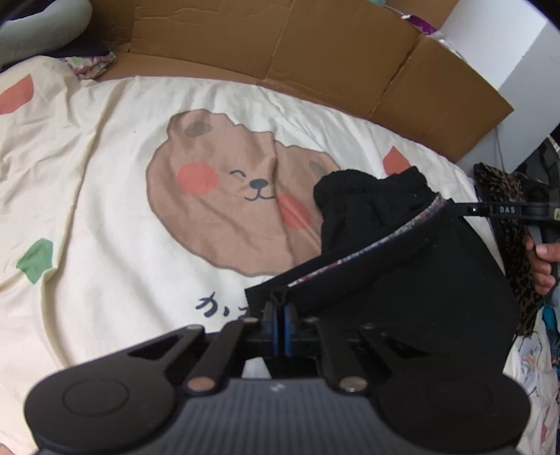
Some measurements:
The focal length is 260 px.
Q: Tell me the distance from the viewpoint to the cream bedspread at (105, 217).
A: 6.8 inches.
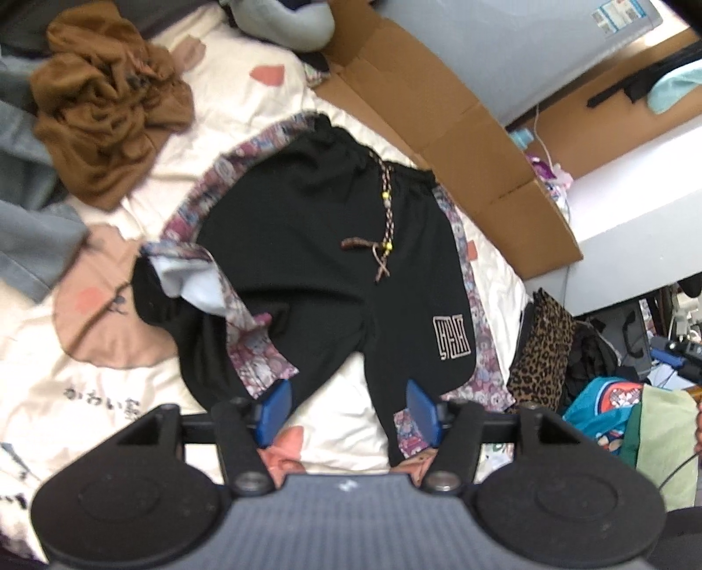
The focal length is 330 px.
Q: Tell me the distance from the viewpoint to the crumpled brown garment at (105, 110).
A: 9.8 inches.
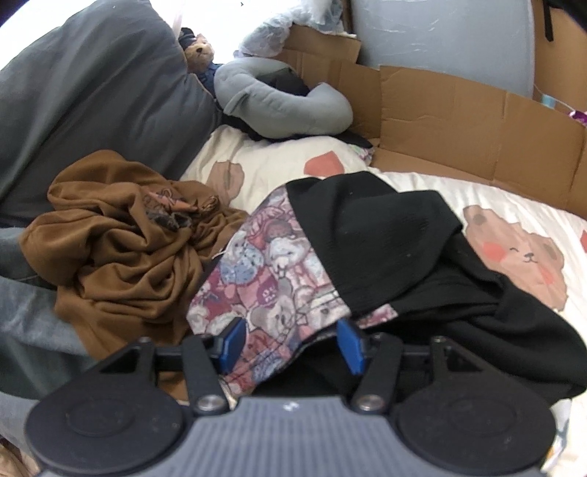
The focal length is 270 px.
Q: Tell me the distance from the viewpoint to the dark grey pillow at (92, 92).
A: 9.9 inches.
